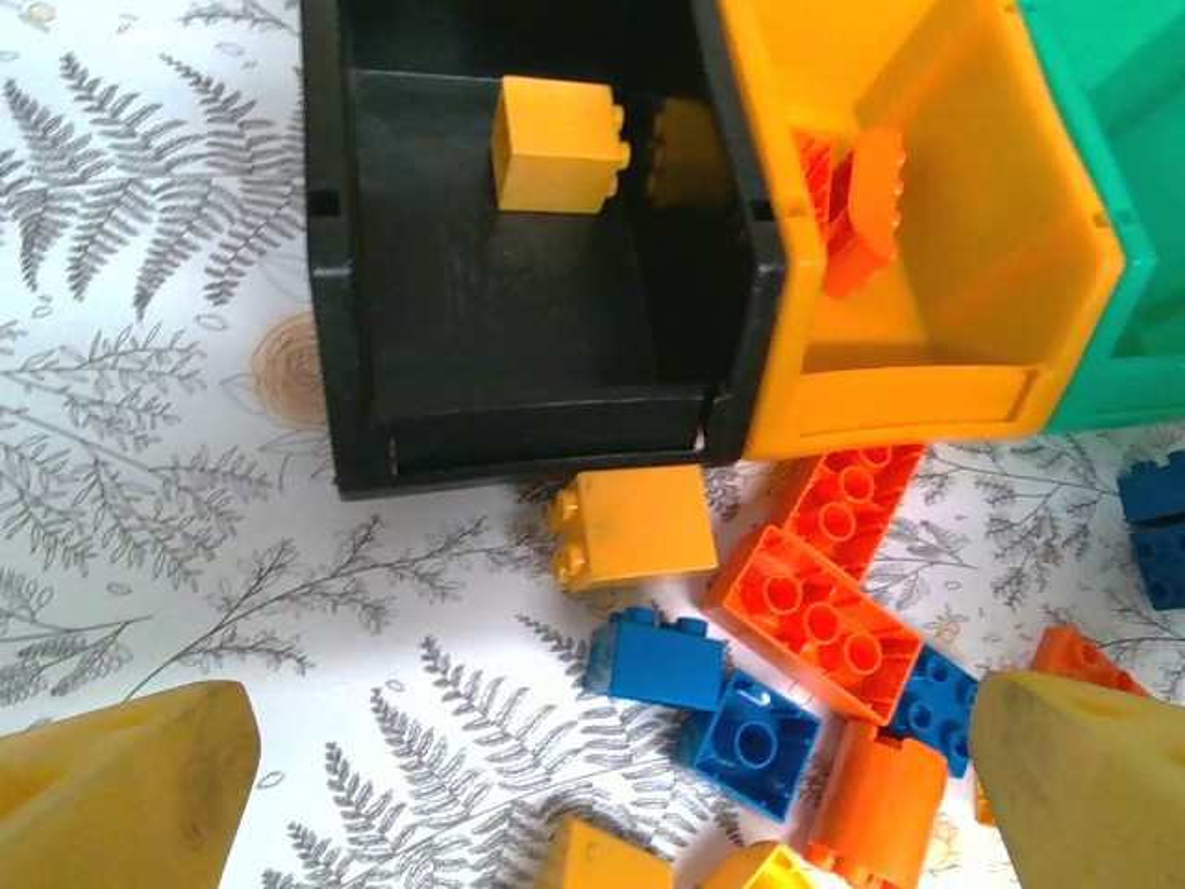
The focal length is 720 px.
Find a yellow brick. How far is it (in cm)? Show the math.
Location: (634, 526)
Edges: (555, 535), (709, 513)
Span in pixels = √((709 − 555)² + (535 − 513)²) = 156 px
Real span ≈ 4.7 cm
Depth = focal length × real span ÷ span in pixels = 720 × 4.7 ÷ 156 = 21.7 cm
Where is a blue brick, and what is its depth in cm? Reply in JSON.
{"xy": [652, 654], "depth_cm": 19.8}
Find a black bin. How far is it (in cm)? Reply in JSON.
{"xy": [334, 334], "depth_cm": 16.9}
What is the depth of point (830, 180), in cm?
27.5
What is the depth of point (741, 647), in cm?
23.7
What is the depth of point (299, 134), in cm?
25.5
